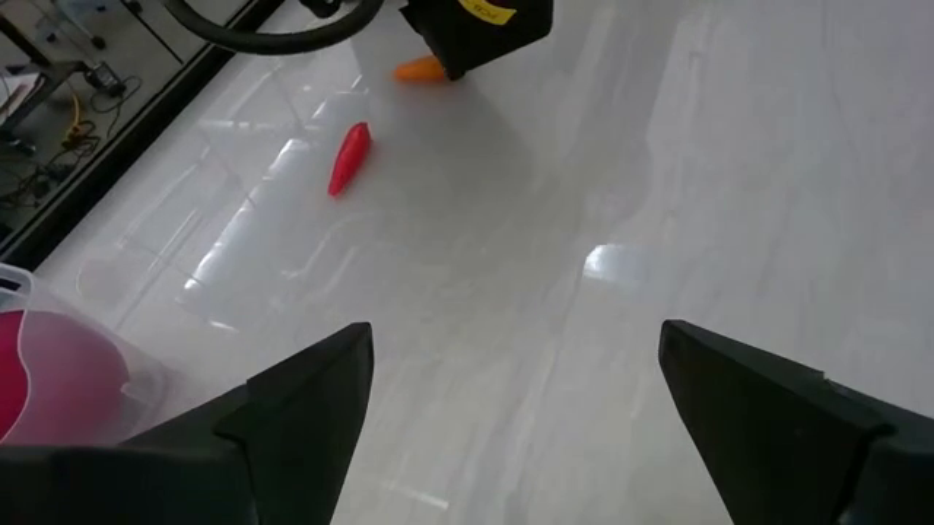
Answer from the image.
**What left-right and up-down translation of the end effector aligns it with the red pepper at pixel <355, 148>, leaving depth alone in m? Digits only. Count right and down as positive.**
-0.089, -0.023

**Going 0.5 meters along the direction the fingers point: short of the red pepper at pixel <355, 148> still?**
nope

